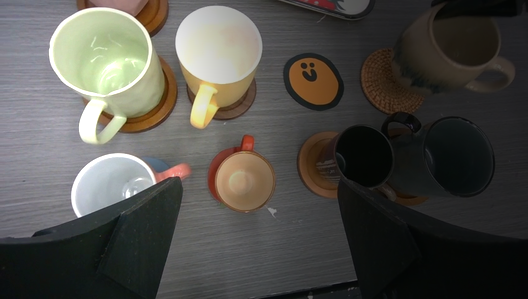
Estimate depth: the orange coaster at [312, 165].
0.348 meters.
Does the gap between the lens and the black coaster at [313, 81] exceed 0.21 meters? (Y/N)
Y.
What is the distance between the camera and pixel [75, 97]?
0.323 meters.
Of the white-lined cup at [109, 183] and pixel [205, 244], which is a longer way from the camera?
Pixel [205, 244].
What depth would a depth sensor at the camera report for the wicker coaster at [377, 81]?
0.394 meters.
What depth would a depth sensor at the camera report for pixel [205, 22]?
0.259 meters.
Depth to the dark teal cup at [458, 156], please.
0.336 meters.
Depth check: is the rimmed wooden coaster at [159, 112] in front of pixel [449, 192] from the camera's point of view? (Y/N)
N.
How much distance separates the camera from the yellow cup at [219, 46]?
0.295 meters.
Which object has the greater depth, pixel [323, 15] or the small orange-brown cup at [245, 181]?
Pixel [323, 15].
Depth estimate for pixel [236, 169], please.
0.284 meters.
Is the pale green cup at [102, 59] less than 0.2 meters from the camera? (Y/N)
N.
